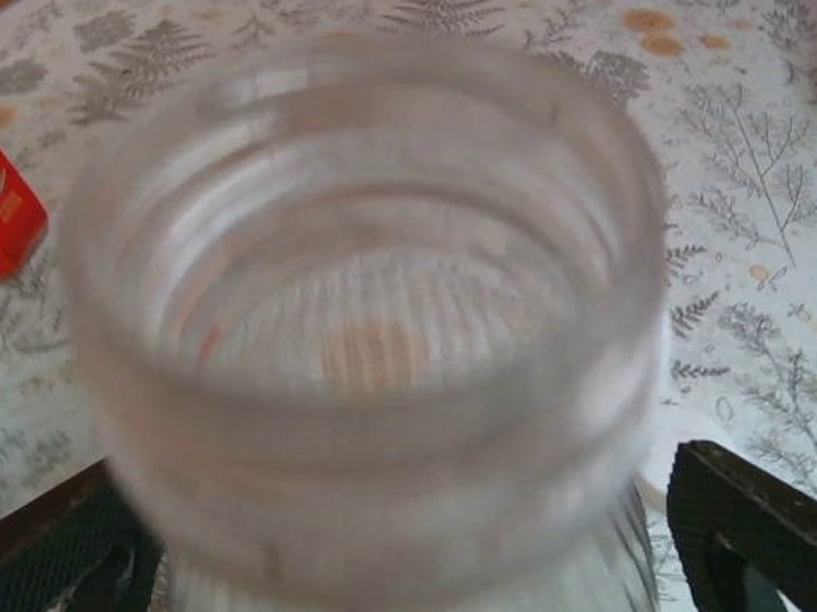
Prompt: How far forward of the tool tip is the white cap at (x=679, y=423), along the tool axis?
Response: Still 0.114 metres.

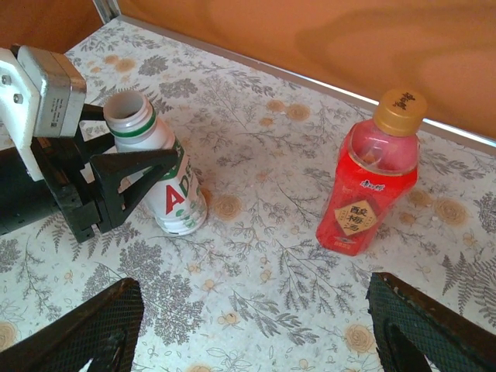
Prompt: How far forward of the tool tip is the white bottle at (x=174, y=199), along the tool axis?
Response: Still 0.209 metres.

